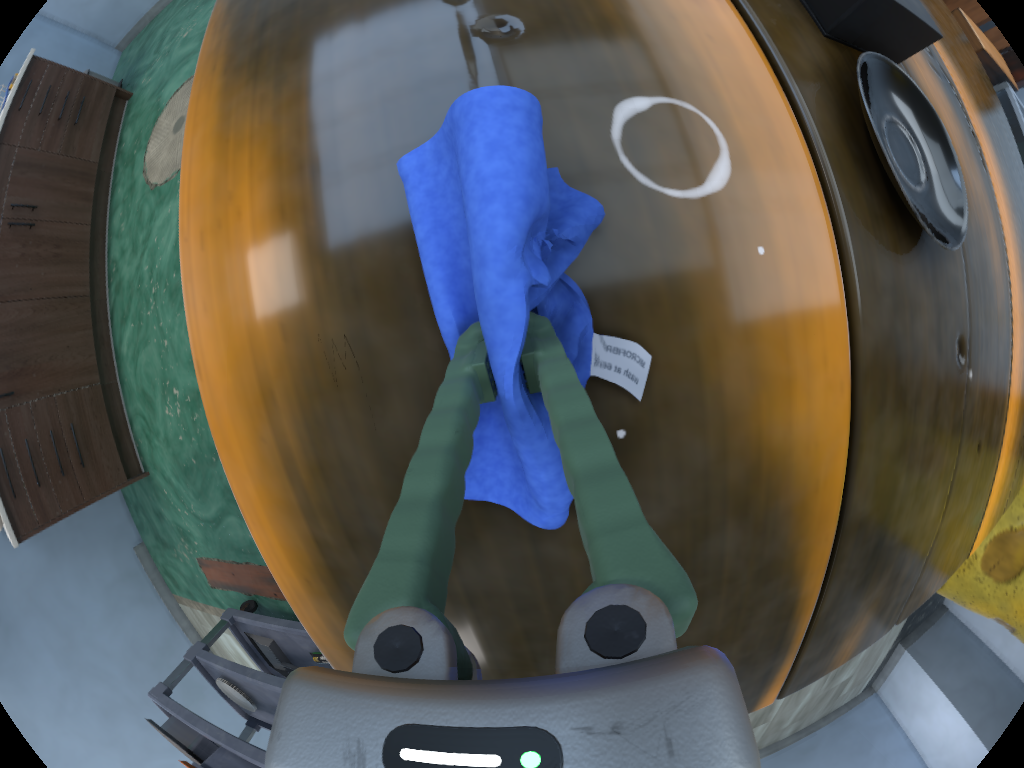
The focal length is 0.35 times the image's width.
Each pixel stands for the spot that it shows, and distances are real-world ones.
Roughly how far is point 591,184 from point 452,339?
0.11 m

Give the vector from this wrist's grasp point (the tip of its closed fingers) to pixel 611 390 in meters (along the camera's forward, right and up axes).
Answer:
(0.012, 0.054, -0.023)

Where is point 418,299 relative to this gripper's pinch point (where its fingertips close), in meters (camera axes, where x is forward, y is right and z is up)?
(0.010, -0.047, 0.025)

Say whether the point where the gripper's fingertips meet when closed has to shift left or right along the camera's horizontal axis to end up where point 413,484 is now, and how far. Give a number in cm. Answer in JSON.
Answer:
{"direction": "left", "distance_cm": 2.3}

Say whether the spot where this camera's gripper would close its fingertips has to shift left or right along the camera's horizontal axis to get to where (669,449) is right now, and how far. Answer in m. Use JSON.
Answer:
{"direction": "right", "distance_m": 0.091}

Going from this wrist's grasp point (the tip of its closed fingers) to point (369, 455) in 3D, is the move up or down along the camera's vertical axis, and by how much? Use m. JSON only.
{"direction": "down", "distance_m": 0.062}

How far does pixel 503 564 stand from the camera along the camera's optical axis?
20.7cm

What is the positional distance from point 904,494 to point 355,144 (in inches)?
20.52

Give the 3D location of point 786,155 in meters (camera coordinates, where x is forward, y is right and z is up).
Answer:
(0.151, 0.174, 0.145)

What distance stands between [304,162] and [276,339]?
11.3cm

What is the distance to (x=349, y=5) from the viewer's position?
0.14 metres

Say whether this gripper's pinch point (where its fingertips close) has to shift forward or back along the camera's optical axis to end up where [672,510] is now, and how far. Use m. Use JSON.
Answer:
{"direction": "forward", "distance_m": 0.023}

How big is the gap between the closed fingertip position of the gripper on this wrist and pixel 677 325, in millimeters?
90

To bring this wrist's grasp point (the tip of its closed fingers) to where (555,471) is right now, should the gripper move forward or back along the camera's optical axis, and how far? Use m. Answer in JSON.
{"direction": "back", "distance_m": 0.020}

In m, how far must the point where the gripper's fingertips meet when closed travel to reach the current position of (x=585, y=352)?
0.04

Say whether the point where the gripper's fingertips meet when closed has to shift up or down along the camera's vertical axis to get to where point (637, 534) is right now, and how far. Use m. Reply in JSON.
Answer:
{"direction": "down", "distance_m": 0.047}

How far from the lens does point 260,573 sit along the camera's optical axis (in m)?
1.17

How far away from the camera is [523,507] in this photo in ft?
0.60

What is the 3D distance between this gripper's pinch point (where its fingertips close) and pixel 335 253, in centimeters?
11.2

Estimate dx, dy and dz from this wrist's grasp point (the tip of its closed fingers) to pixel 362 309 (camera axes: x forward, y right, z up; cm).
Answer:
(1.2, -8.0, 2.1)
